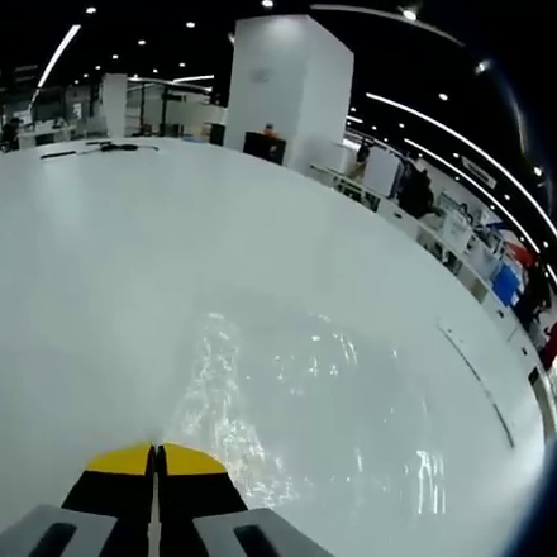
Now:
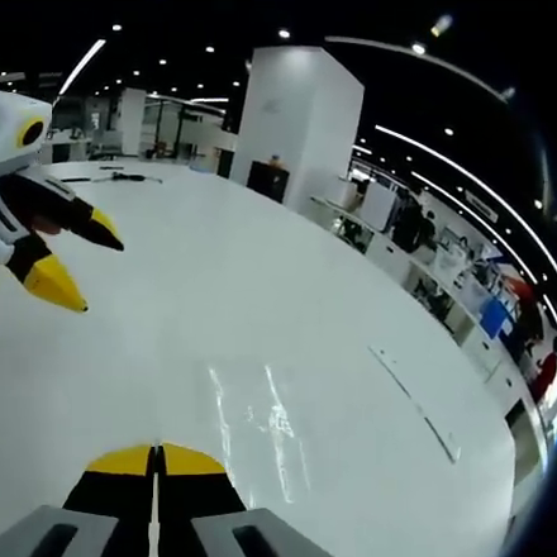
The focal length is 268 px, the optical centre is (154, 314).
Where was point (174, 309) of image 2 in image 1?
[218, 292]
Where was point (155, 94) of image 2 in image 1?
[136, 77]
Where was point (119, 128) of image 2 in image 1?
[102, 113]
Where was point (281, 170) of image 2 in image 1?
[277, 139]
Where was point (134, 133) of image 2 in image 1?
[118, 117]
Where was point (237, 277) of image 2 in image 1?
[284, 243]
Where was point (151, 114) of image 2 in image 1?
[133, 98]
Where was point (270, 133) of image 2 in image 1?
[262, 103]
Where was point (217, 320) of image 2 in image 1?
[285, 305]
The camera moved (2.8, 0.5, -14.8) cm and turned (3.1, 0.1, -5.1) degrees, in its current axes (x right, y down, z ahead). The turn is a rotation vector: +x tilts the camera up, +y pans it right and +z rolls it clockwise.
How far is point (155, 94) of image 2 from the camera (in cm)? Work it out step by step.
Match in image 1: (136, 77)
Lens distortion: too large to triangulate
Depth by eye ≈ 456.5 cm
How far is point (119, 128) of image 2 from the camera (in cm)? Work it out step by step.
Match in image 1: (102, 113)
Lens distortion: too large to triangulate
Depth by eye ≈ 487.6 cm
